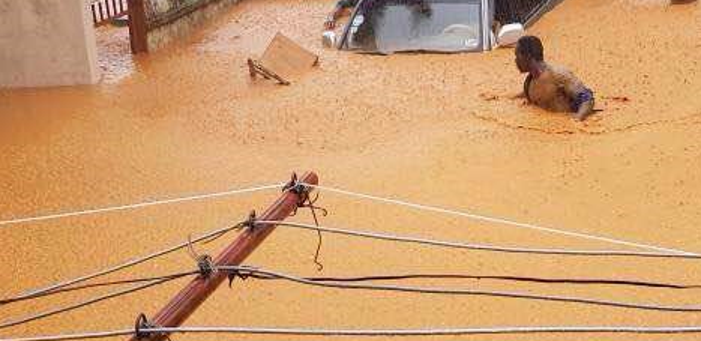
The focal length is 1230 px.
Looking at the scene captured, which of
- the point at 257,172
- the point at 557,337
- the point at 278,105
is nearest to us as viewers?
the point at 557,337

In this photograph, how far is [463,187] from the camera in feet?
31.1

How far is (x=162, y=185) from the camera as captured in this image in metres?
10.4

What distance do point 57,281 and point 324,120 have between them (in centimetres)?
372

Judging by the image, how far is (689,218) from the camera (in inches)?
331

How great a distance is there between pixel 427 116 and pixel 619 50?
3068 millimetres

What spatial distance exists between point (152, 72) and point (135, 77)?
26 centimetres

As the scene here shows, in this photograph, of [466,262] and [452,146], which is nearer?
[466,262]

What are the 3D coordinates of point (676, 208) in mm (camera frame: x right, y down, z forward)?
(2313, 273, 8613)

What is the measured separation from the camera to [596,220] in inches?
335

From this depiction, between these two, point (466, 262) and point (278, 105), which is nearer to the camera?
point (466, 262)

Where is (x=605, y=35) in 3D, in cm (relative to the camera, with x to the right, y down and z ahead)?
(295, -156, 1401)

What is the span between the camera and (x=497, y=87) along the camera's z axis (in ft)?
38.9

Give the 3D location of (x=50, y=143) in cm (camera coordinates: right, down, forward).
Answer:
(-290, -27, 1237)

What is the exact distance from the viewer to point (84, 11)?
14.3 meters

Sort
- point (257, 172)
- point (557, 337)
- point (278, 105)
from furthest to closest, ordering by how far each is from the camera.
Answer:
1. point (278, 105)
2. point (257, 172)
3. point (557, 337)

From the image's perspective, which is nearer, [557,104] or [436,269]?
[436,269]

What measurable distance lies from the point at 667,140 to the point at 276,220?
657 cm

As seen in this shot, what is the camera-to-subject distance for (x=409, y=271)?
7889mm

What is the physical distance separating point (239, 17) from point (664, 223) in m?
11.1

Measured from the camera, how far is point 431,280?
7669mm

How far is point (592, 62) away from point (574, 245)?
5.22 metres

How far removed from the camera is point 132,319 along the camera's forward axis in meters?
7.76
